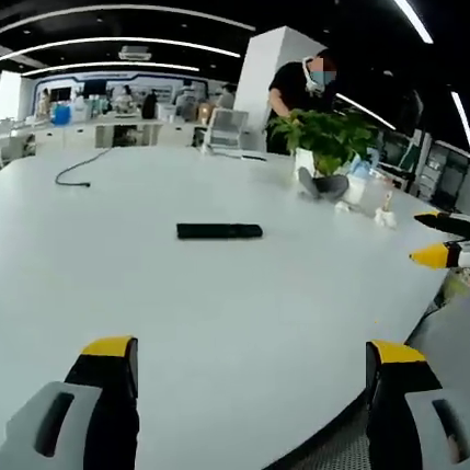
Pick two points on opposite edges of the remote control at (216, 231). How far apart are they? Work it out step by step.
Actual span: about 15.1 cm
Opposite edges: (176, 231), (262, 231)
Span in the image = 262 - 176 = 86 px
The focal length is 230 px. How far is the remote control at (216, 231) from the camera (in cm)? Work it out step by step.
Depth = focal length * actual span / span in the image = 230 * 15.1 / 86 = 40.4 cm
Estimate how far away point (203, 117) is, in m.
2.544
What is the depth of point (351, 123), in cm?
69.6
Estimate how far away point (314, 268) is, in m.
0.365
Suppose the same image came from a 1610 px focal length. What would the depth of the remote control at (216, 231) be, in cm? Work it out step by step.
Depth = focal length * actual span / span in the image = 1610 * 15.1 / 86 = 282.7 cm
